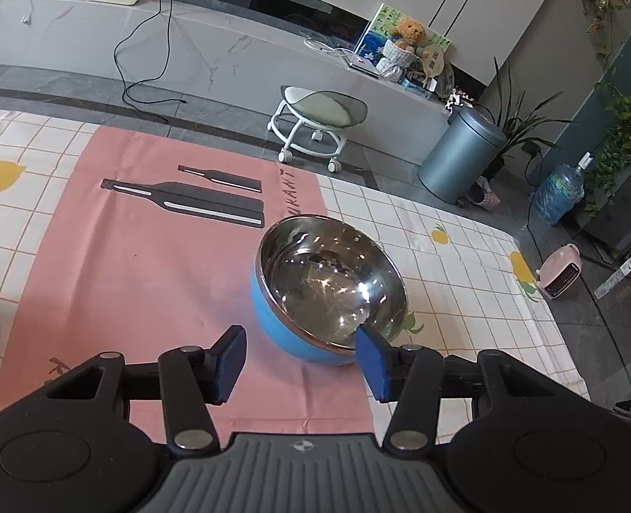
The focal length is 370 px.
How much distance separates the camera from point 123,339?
0.236m

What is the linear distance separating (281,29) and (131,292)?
4.687 feet

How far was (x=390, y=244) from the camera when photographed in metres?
0.448

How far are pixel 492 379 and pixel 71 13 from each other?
149.7 cm

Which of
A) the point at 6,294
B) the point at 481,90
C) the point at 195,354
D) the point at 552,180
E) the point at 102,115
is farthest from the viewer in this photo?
the point at 552,180

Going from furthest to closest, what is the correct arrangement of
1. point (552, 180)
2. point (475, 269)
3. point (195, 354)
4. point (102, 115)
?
point (552, 180), point (102, 115), point (475, 269), point (195, 354)

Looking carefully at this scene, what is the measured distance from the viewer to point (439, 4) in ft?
4.169

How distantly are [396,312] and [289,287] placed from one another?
0.086m

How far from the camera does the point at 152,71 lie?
113.5 cm

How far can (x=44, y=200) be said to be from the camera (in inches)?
10.66

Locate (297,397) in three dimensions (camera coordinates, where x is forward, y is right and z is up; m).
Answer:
(0.270, -0.013, -0.109)

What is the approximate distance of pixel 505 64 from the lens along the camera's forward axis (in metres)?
1.512

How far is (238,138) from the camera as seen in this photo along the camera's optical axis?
118.2 cm

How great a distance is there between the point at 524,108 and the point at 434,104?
0.668m

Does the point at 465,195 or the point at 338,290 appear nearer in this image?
the point at 338,290

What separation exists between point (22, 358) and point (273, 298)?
187 mm

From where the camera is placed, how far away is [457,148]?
4.579 ft

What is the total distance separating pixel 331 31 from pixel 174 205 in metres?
1.416

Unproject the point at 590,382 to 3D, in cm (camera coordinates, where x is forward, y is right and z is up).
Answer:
(120.5, 121.3, -56.0)

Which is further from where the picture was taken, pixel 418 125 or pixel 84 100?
pixel 418 125

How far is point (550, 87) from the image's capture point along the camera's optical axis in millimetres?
1621

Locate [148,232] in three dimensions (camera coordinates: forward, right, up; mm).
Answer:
(305, -150, 21)

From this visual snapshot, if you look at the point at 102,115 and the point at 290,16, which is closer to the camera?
the point at 102,115
